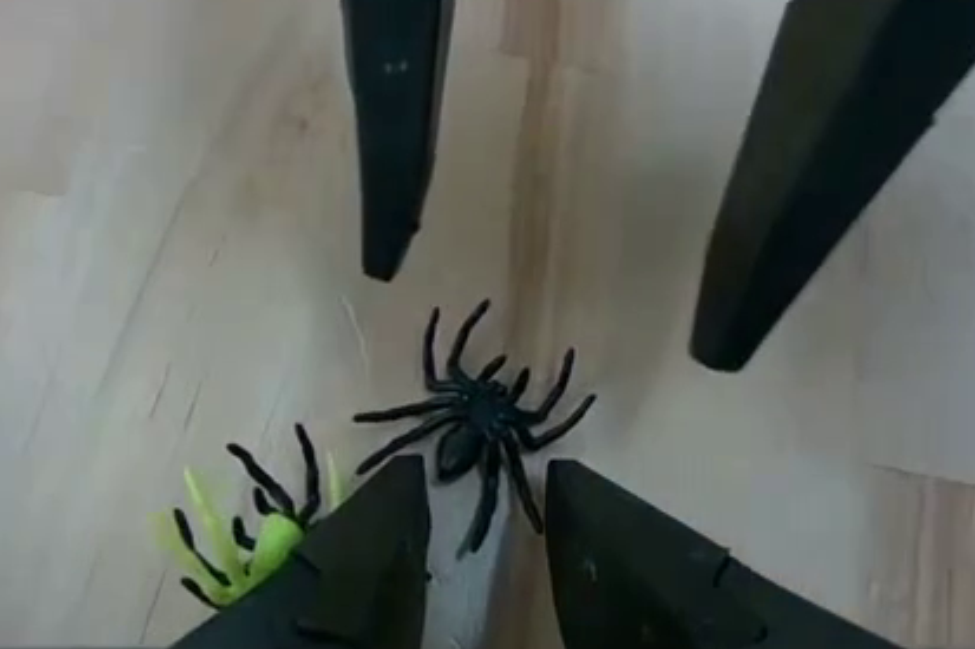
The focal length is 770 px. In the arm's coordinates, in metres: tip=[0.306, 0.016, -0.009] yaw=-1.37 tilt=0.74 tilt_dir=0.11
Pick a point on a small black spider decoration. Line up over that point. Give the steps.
Small black spider decoration: at (478, 418)
Where the gripper would land: (487, 493)
Error right in the picture: about -0.001 m
Error up in the picture: about 0.010 m
Picture right, in the arm's axes = (cos(yaw), sin(yaw)) = (cos(-1.37), sin(-1.37)) = (0.199, -0.980)
Picture up, in the arm's axes = (-sin(yaw), cos(yaw)) = (0.980, 0.199)
Move = error right * picture right + error up * picture up = -0.001 * (0.199, -0.980) + 0.010 * (0.980, 0.199) = (0.010, 0.003) m
Target = tip + move = (0.306, 0.016) + (0.010, 0.003) = (0.316, 0.019) m
Distance to move = sqrt(0.010^2 + 0.003^2) = 0.010 m
Already lined up (within 0.02 m)? 0.010 < 0.02, so yes
